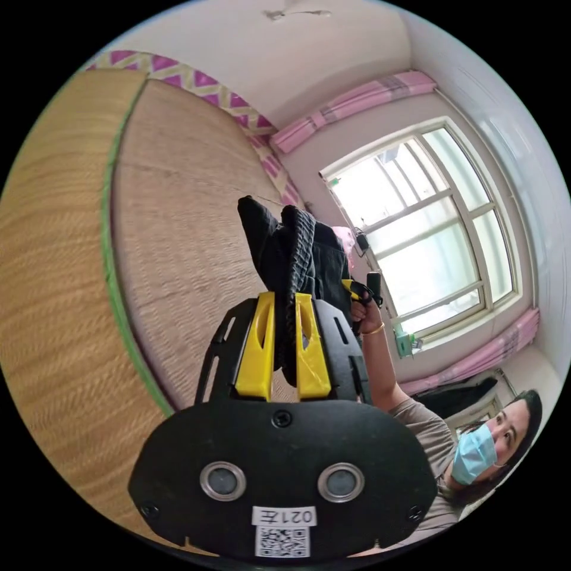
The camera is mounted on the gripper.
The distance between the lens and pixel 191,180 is 39.1 cm.
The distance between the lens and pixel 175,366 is 21.5 cm.
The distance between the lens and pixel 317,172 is 146.6 cm.
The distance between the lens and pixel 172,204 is 31.6 cm.
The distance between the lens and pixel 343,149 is 128.5 cm.
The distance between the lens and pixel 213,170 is 50.0 cm.
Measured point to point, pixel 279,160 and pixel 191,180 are 161.2 cm apart.
